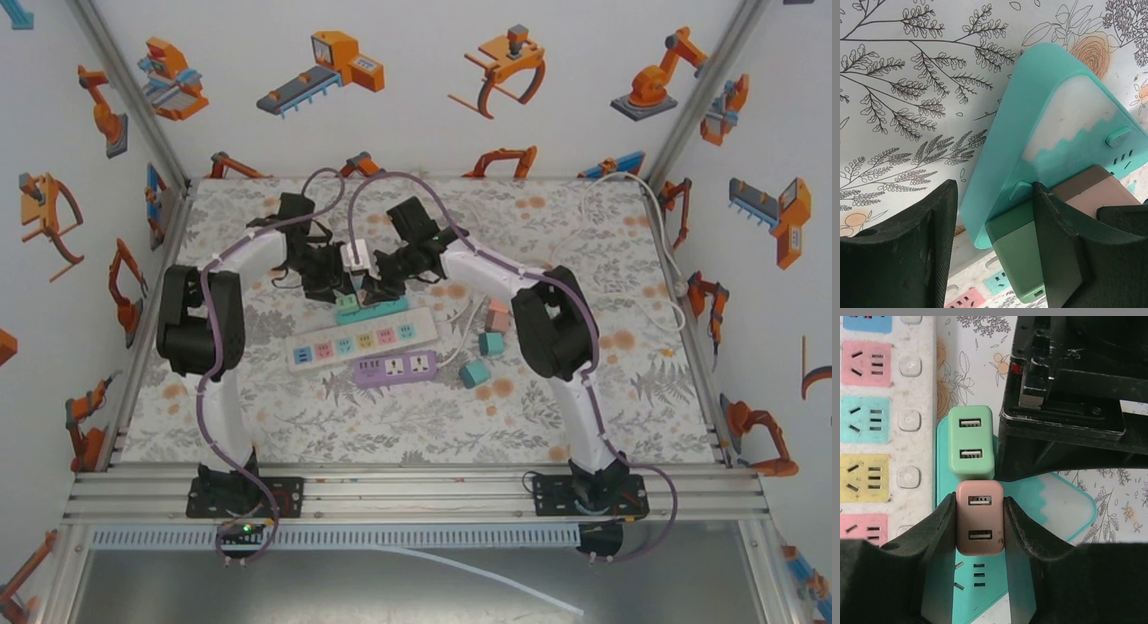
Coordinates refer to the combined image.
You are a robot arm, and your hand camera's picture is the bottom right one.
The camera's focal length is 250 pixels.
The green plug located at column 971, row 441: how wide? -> Approximately 2.5 centimetres
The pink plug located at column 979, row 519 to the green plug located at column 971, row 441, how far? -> Approximately 4.2 centimetres
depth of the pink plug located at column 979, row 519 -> Approximately 13.3 centimetres
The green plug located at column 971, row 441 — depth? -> Approximately 13.7 centimetres
